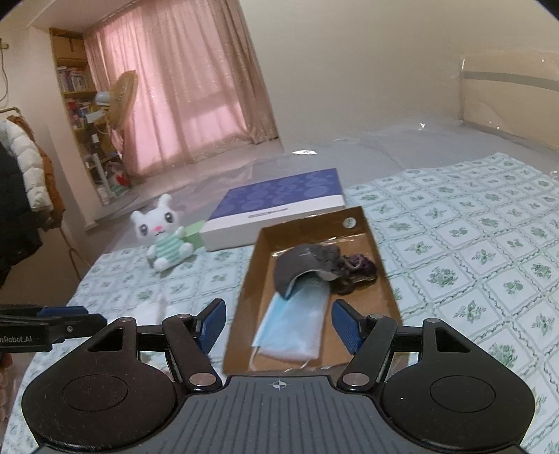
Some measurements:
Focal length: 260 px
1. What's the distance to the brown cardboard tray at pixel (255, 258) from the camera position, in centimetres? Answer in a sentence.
The depth of the brown cardboard tray at pixel (255, 258) is 47.6 centimetres.
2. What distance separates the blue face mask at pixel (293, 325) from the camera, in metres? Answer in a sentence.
Along the camera's viewing axis, the blue face mask at pixel (293, 325) is 0.367 metres out.
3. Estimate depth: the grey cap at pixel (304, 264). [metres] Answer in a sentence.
Relative to the camera, the grey cap at pixel (304, 264) sits at a depth of 0.409 metres.
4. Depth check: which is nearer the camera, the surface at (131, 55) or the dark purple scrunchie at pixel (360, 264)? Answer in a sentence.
Looking at the surface at (131, 55) and the dark purple scrunchie at pixel (360, 264), what sits nearer the lens is the dark purple scrunchie at pixel (360, 264).
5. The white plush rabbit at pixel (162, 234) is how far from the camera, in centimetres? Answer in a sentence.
The white plush rabbit at pixel (162, 234) is at a depth of 61.3 centimetres.
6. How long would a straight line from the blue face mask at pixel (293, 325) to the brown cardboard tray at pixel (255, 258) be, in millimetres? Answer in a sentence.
The blue face mask at pixel (293, 325) and the brown cardboard tray at pixel (255, 258) are 156 millimetres apart.
